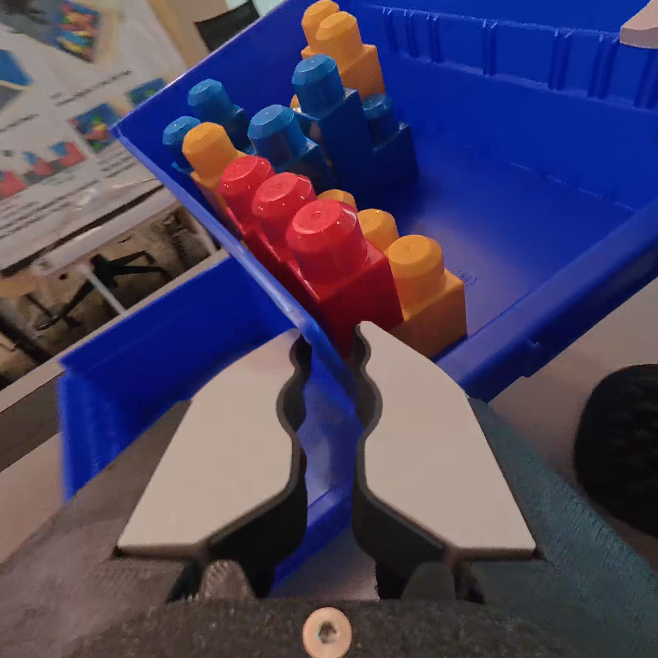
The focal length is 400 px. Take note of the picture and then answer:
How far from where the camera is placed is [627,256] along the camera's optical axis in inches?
5.71

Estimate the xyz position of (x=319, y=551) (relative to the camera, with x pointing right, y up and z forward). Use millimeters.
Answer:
(-6, -164, 276)

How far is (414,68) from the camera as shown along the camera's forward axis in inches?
11.83

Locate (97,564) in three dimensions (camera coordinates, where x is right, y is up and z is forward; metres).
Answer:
(-0.034, -0.036, 0.057)

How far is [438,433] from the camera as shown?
8.3 centimetres

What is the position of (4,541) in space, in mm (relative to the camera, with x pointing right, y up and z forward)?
(-317, -212, 379)

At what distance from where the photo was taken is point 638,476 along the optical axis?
0.758 ft

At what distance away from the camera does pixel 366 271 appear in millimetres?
148

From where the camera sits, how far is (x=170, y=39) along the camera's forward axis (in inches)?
18.06

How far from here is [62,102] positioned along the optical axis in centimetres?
42.5

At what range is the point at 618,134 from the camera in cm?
20.5

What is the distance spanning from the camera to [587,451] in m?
0.255

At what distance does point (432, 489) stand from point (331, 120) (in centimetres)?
22.8
